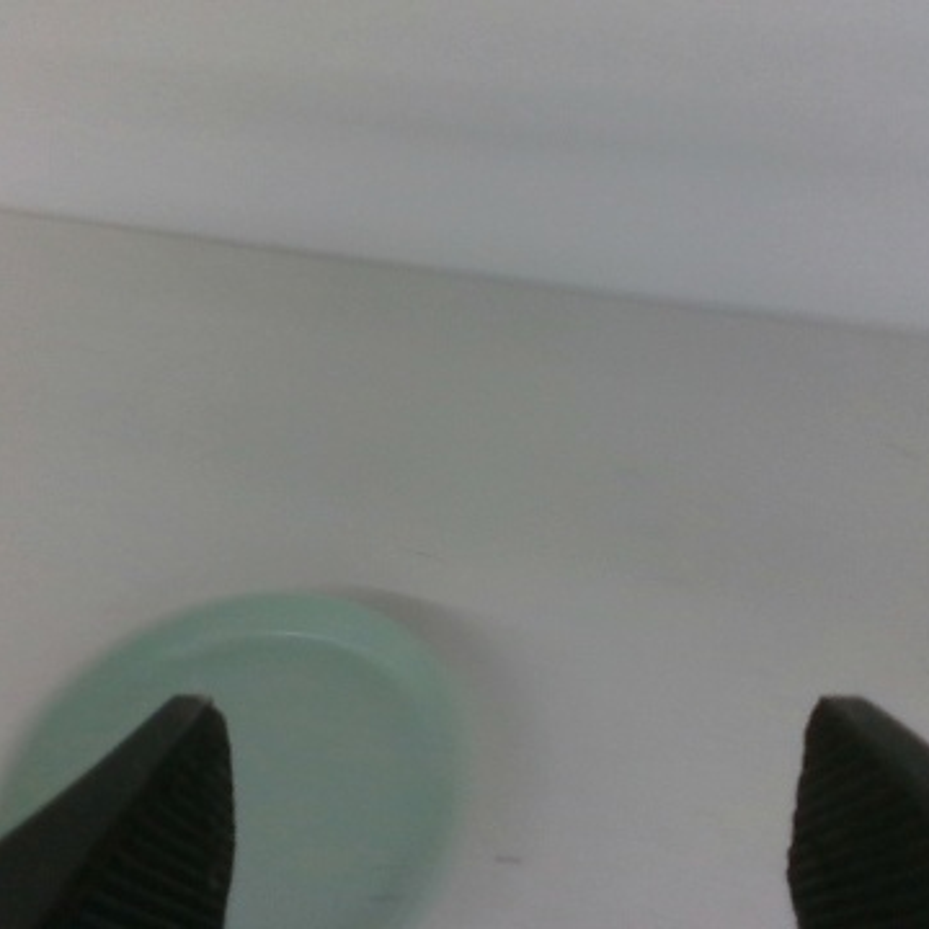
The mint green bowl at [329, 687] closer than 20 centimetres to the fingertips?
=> No
